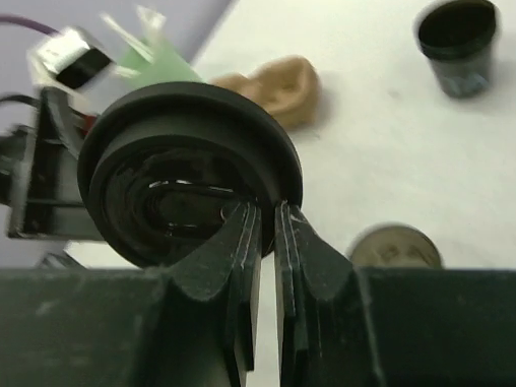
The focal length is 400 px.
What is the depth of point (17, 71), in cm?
66.3
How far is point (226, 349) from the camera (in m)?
0.055
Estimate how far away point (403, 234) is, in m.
0.364
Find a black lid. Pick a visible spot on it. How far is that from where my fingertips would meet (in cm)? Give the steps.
Where the fingertips would meet: at (261, 192), depth ≈ 14.9 cm
Black lid: at (457, 28), depth ≈ 48.5 cm
Forward = object depth - fingertip depth = 48.5 - 14.9 = 33.6 cm
Right of the fingertips ≈ 23.3 cm
Down from the fingertips ≈ -15.7 cm
Straight-line distance = √(forward² + right² + down²) = √(33.6² + 23.3² + (-15.7)²) = 43.8 cm
